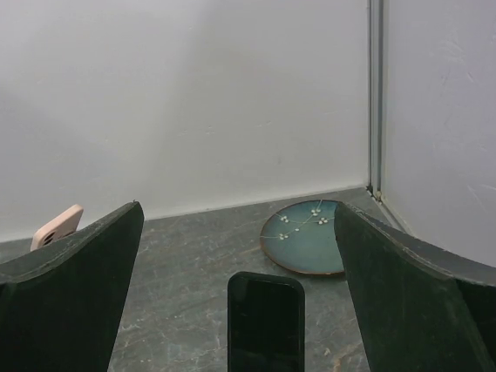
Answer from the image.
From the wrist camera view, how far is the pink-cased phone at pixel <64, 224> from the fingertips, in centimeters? 40.3
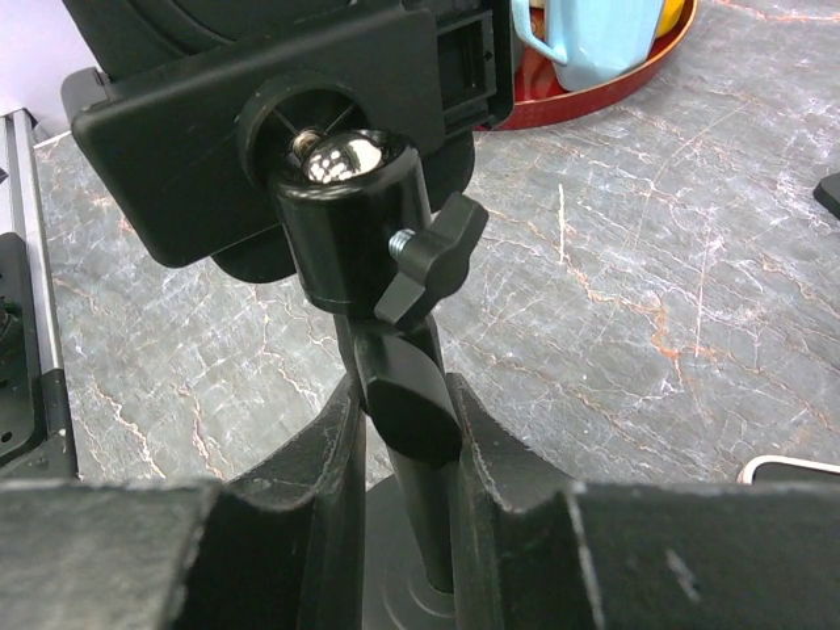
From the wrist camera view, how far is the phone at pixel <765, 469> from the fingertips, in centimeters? 16.7
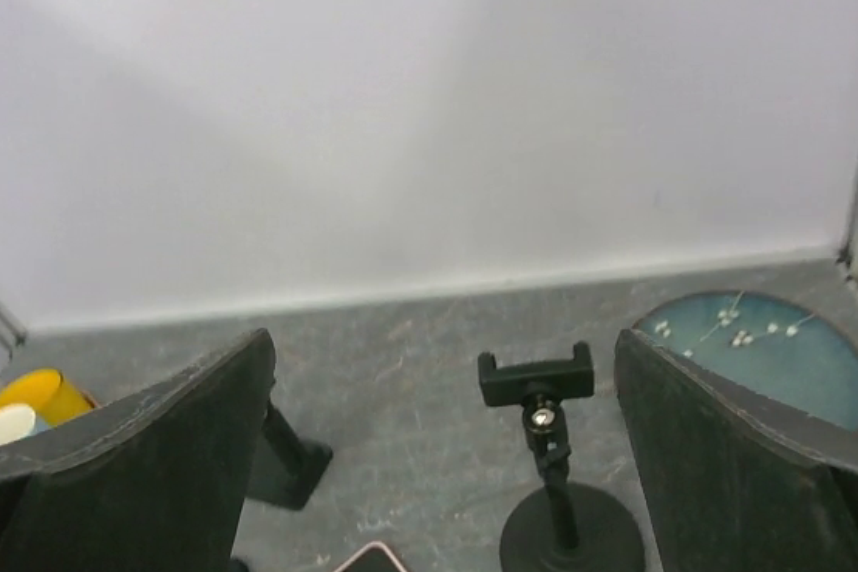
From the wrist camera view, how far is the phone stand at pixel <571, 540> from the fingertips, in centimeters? 37.4
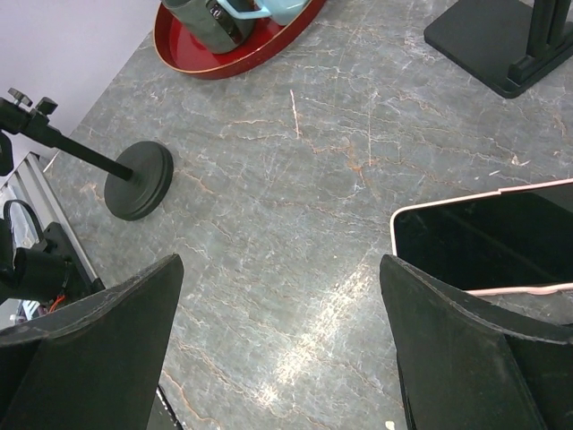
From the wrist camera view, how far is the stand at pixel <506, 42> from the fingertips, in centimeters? 30.0
